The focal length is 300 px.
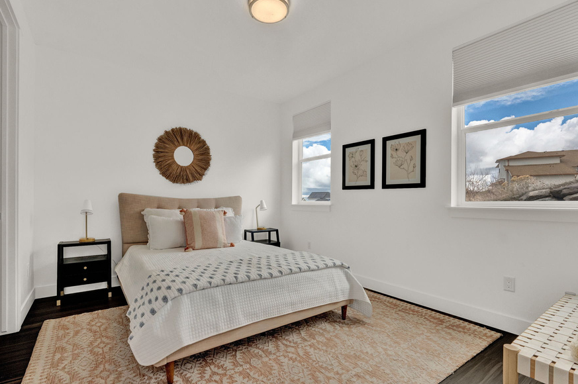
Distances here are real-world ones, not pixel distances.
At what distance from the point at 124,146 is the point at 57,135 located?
2.19 ft

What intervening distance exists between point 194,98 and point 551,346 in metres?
4.21

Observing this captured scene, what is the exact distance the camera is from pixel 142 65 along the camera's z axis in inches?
143

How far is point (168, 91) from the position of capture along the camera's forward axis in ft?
12.9

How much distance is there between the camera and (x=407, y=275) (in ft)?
10.4

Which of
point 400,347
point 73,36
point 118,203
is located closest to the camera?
point 400,347

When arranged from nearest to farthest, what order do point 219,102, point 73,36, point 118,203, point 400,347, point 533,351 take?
point 533,351 → point 400,347 → point 73,36 → point 118,203 → point 219,102

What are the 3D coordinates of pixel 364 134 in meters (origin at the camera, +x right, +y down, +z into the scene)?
(0.89, -0.68, 3.68)

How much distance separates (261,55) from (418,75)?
1657mm

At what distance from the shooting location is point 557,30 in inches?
90.5

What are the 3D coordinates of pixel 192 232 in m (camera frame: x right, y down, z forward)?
(-1.02, 0.43, 3.13)

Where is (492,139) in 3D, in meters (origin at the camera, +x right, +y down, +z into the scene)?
(1.73, -0.44, 2.69)

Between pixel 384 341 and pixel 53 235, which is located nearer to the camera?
pixel 384 341

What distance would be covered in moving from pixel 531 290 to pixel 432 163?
4.22 ft

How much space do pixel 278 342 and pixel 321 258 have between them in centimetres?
79

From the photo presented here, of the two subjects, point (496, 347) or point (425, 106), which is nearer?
point (496, 347)

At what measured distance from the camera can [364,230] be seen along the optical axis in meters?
3.61

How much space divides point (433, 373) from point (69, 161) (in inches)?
153

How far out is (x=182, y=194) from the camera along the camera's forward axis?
13.2 ft

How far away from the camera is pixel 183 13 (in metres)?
2.61

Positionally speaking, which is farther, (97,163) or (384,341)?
(97,163)

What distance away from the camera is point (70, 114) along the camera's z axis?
3253 millimetres

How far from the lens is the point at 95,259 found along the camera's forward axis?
3.06 metres
